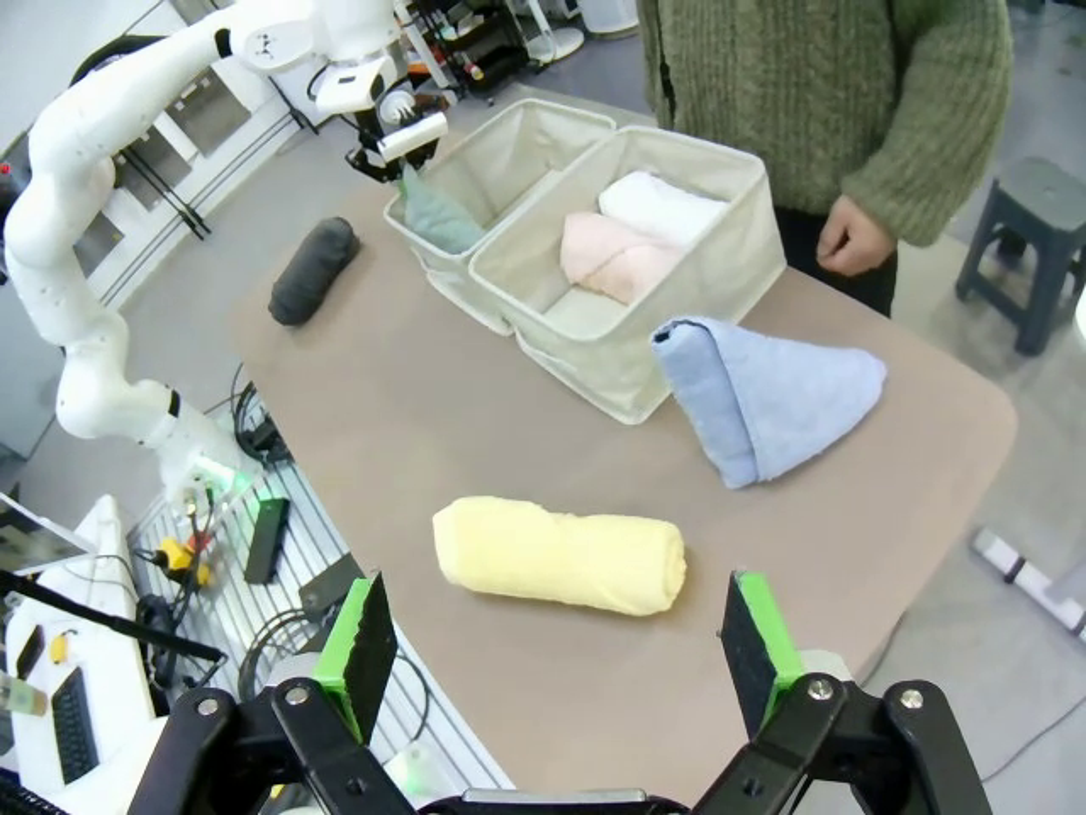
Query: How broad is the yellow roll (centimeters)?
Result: about 7.7 cm
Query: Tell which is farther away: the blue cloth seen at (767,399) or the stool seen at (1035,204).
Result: the stool
